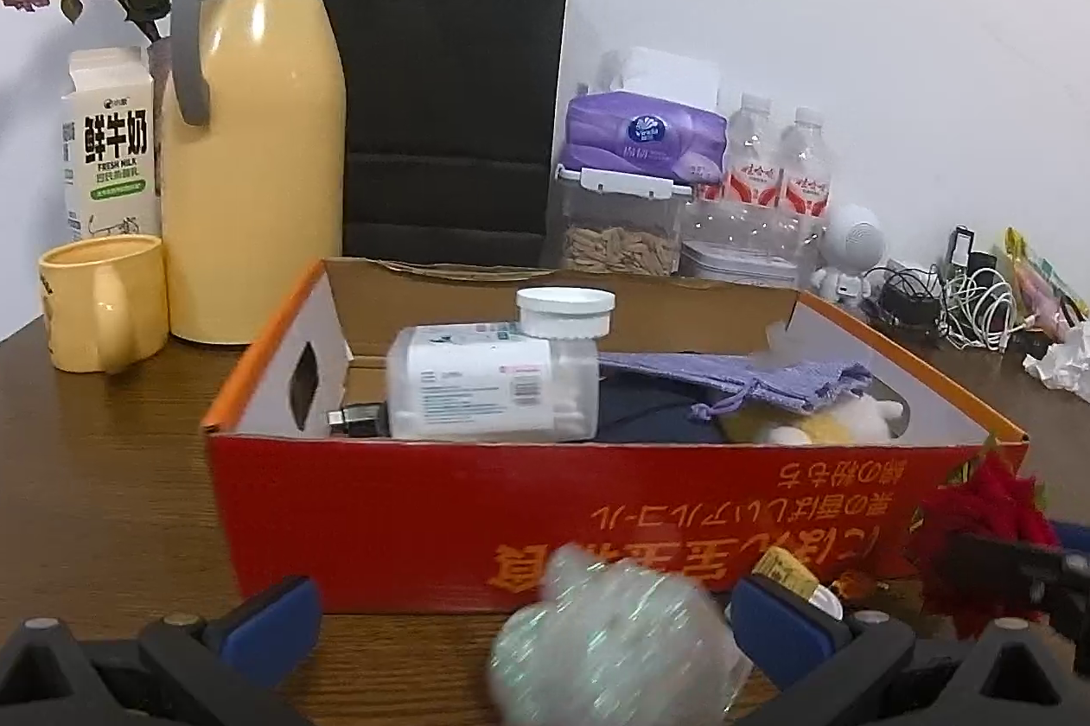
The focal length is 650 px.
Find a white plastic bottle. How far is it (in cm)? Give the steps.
Position in the image: (476, 383)
Edges: (386, 364), (597, 364)
Apparent size = 597 - 386 = 211 px
Physical size ≈ 8.2 cm
Distance = focal length · physical size / apparent size = 650 · 8.2 / 211 = 25.3 cm
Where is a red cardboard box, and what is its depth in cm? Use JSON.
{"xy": [394, 527], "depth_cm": 19.0}
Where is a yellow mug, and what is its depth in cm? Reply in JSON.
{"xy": [106, 285], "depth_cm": 32.2}
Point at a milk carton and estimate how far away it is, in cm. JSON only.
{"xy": [106, 121], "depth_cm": 39.8}
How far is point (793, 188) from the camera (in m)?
0.608
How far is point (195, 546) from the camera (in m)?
0.229
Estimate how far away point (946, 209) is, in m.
0.680
